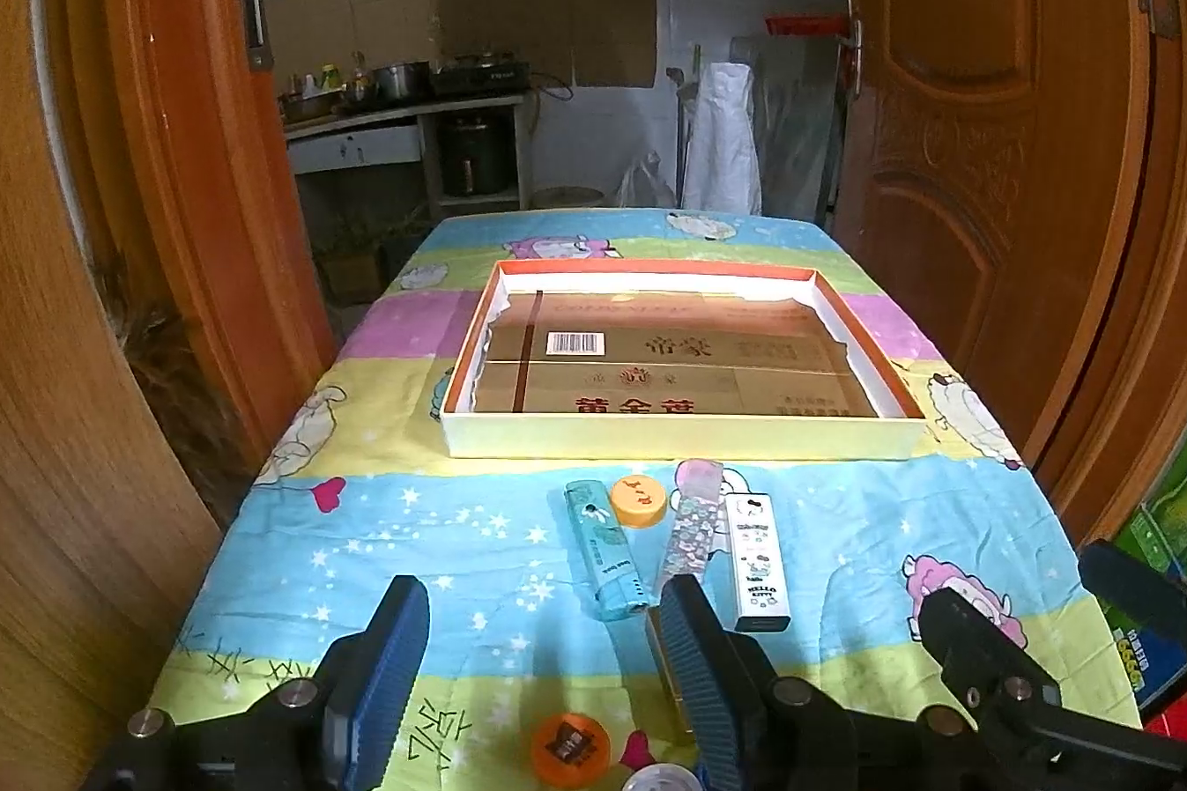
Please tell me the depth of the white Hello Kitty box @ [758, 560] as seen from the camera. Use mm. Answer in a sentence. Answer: From the viewpoint of this photo, the white Hello Kitty box @ [758, 560] is 240 mm away.
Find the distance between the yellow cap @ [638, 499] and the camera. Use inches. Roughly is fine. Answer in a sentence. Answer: From the lens, the yellow cap @ [638, 499] is about 11 in away.
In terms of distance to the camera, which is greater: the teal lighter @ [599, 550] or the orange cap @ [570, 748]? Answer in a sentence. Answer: Of the two, the teal lighter @ [599, 550] and the orange cap @ [570, 748], the farther is the teal lighter.
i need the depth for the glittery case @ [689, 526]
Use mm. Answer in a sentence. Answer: From where the picture was taken, the glittery case @ [689, 526] is about 251 mm away.
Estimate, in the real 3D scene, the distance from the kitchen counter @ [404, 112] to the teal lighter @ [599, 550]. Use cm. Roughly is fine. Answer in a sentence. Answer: The estimated distance from the teal lighter @ [599, 550] to the kitchen counter @ [404, 112] is 174 cm.
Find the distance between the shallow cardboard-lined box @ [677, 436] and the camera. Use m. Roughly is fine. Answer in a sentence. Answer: From the viewpoint of this photo, the shallow cardboard-lined box @ [677, 436] is 0.30 m away.
